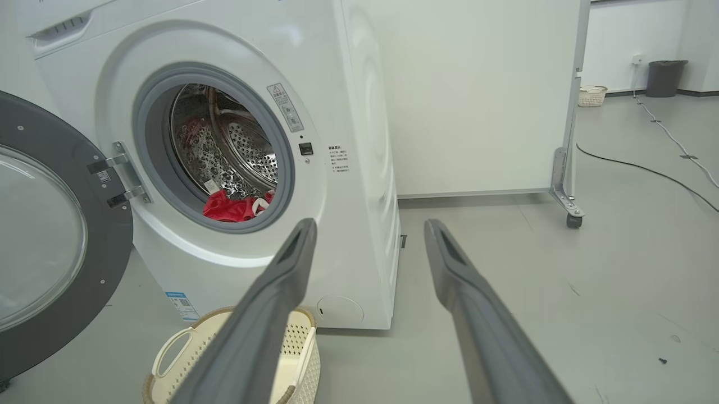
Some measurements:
Q: I'm checking: the spot at 428,341 further than 900 millimetres from the camera?
1: Yes
2: No
A: 2
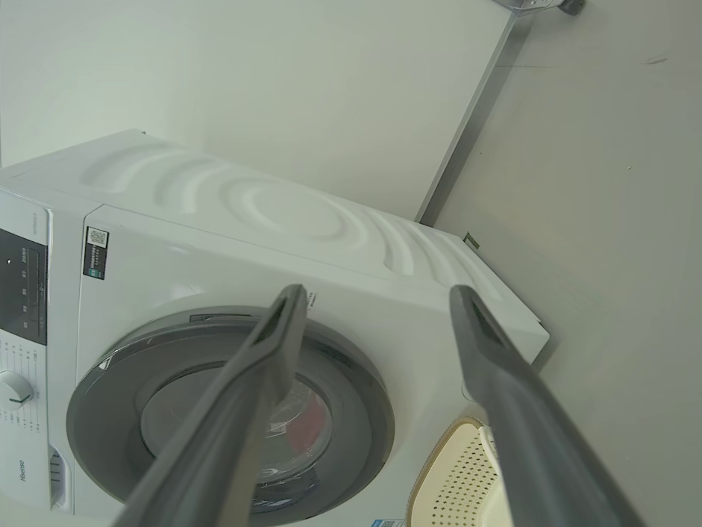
Q: I'm checking: the spot at 417,178 further than 2000 millimetres from the camera?
1: Yes
2: No
A: 2
